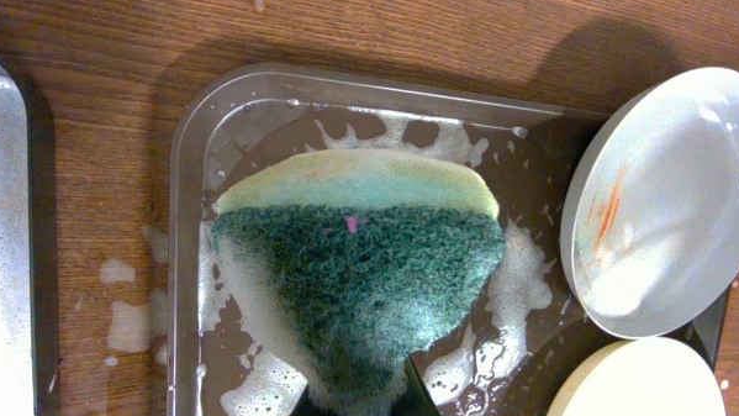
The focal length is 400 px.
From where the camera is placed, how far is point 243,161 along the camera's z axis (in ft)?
0.66

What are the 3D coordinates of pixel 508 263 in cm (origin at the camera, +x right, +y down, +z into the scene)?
(9.2, 3.7, 26.4)

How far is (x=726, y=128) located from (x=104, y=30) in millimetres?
393

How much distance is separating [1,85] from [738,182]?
457 mm

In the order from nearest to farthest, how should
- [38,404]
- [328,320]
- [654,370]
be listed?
[328,320] → [38,404] → [654,370]

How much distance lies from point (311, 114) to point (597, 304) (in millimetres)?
241

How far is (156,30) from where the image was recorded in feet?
0.61

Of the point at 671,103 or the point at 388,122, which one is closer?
the point at 388,122

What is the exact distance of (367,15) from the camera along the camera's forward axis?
0.22 metres

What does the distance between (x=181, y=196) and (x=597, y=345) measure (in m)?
0.31

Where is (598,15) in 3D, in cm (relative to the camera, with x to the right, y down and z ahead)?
(15.3, -12.8, 26.6)

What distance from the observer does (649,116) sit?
0.861 ft

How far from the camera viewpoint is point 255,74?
7.41 inches

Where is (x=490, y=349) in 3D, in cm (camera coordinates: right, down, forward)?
(8.2, 9.6, 26.8)

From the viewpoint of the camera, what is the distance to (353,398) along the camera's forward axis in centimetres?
6.5

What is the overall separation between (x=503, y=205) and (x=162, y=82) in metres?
0.20

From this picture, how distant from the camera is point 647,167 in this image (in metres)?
0.28

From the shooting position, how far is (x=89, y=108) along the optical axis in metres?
0.18

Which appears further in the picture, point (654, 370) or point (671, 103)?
point (654, 370)

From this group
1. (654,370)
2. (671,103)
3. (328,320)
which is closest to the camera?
(328,320)

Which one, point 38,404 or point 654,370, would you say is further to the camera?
point 654,370

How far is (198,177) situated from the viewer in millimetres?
194

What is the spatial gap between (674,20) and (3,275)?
0.43 m
